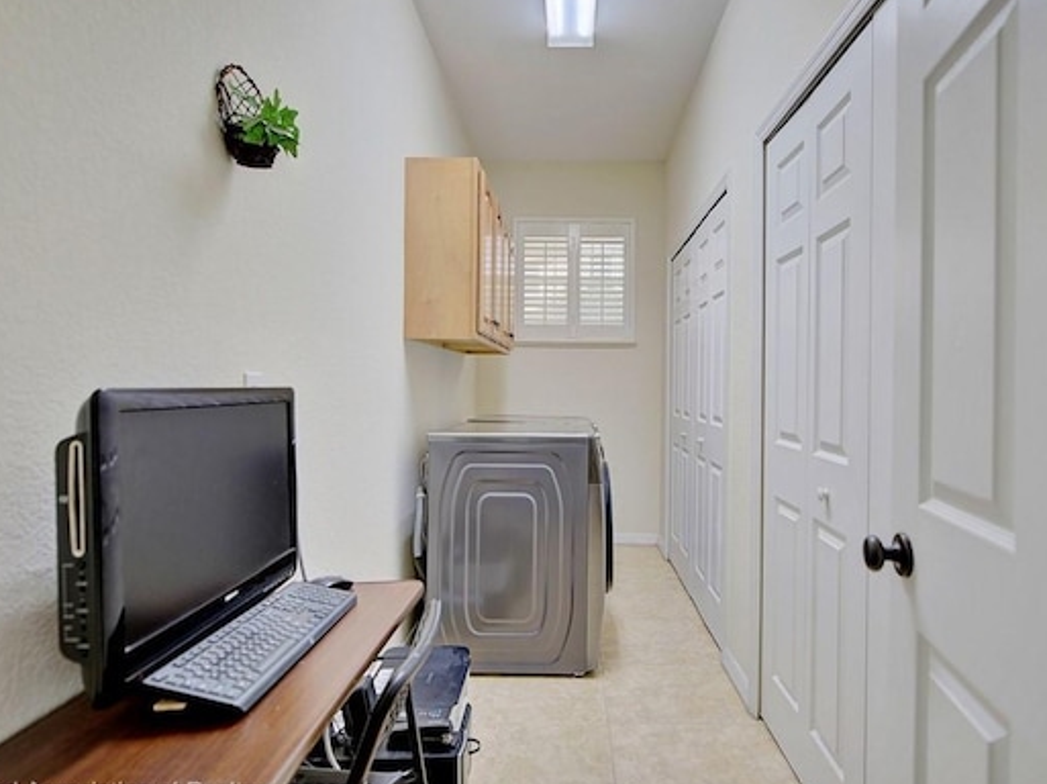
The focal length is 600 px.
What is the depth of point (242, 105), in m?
1.272
